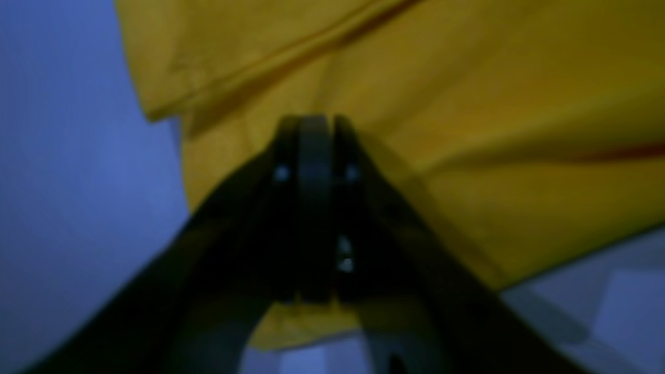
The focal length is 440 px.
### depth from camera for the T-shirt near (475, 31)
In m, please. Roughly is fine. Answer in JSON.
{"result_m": 0.12}

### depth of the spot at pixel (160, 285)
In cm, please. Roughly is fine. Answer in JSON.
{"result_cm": 7}

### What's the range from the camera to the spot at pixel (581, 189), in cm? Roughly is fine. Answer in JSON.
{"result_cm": 11}

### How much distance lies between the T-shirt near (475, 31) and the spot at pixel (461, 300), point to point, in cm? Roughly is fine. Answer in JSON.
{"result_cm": 8}

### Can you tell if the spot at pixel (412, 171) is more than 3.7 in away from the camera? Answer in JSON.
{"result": true}

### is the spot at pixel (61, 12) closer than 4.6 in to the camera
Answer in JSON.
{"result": false}

